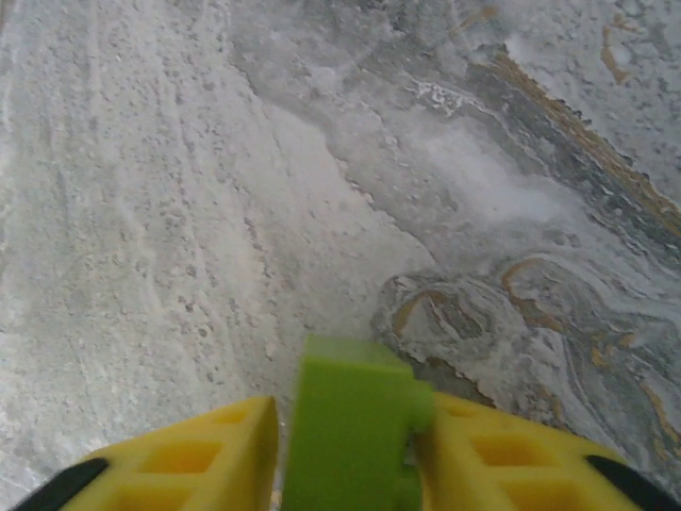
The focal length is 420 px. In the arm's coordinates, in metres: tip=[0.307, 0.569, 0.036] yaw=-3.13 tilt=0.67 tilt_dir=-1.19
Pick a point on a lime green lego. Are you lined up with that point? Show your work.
Lime green lego: pixel (346, 426)
Going straight down, the gripper lands at: (346, 413)
Offset right in the image ≈ 0.006 m
Offset up in the image ≈ 0.002 m
Image right, in the arm's axes = (cos(yaw), sin(yaw)) = (cos(-3.13), sin(-3.13)) = (-1.000, -0.012)
Image up, in the arm's axes = (-sin(yaw), cos(yaw)) = (0.012, -1.000)
Move = offset right × image right + offset up × image up = 0.006 × (-1.000, -0.012) + 0.002 × (0.012, -1.000) = (-0.006, -0.002) m
Target = tip + move = (0.307, 0.569) + (-0.006, -0.002) = (0.301, 0.567) m
Distance to move = √((-0.006)² + (-0.002)²) = 0.006 m
Lined up (within 0.02 m)? 0.006 < 0.02, so yes
